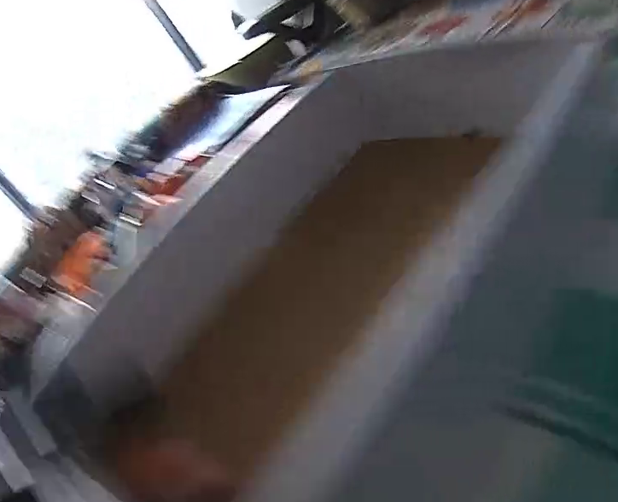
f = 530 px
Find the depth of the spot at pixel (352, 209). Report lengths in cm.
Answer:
49.4 cm.
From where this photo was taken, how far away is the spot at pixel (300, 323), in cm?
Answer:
39.8 cm.
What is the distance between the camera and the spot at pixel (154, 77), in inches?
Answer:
84.3 in.
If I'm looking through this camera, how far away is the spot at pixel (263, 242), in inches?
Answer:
19.8 in.
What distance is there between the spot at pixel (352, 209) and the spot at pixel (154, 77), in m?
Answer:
1.935 m.
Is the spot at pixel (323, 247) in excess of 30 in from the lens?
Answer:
No.
